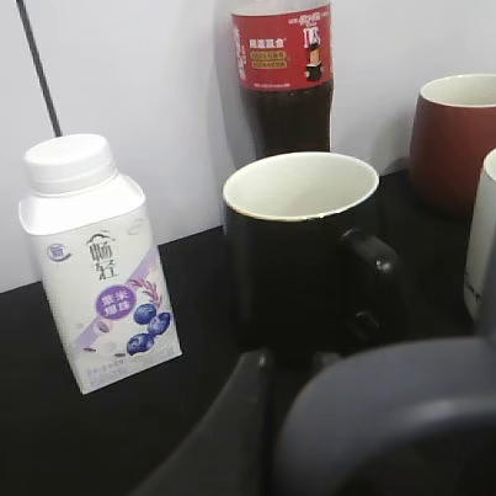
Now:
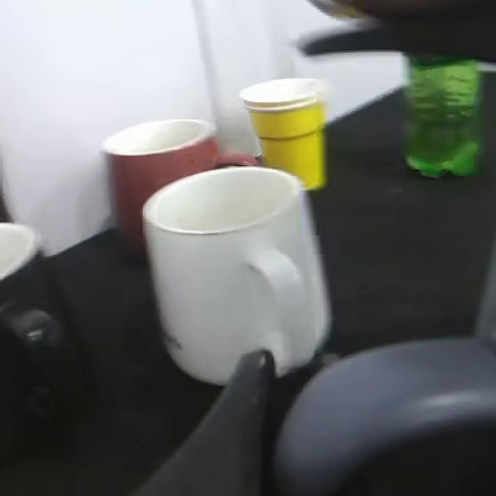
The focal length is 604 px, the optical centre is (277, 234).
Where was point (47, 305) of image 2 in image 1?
[378, 238]
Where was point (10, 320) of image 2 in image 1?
[356, 244]
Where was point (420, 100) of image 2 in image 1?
out of view
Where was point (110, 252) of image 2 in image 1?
[398, 195]
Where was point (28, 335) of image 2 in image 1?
[375, 263]
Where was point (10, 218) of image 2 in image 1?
[329, 148]
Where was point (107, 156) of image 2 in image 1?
[421, 102]
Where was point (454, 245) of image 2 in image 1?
out of view
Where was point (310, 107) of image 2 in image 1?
out of view
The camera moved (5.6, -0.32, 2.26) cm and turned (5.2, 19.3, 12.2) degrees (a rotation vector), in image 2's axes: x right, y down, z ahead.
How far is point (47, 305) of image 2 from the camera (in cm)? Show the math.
In image 1: (378, 238)
Lens distortion: small
With the camera's turn undone = (378, 238) rotated by (-5.2, -19.3, -12.2) degrees = (179, 293)
Parallax in x = 179 - 47 = 132 px
Pixels from centre = 179 - 277 = -98 px
Depth = (focal length · move right - pixels from centre · move ahead) / parallax = (604 · 5.6 - (-98) · 2.26) / 132 = (3382.4 - (-221.48)) / 132 = 3603.88 / 132 = 27.3 cm
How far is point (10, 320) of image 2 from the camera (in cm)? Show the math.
In image 1: (356, 244)
Lens distortion: small
With the camera's turn undone = (356, 244) rotated by (-5.2, -19.3, -12.2) degrees = (158, 304)
Parallax in x = 158 - 10 = 148 px
Pixels from centre = 158 - 277 = -119 px
Depth = (focal length · move right - pixels from centre · move ahead) / parallax = (604 · 5.6 - (-119) · 2.26) / 148 = (3382.4 - (-268.94)) / 148 = 3651.34 / 148 = 24.7 cm
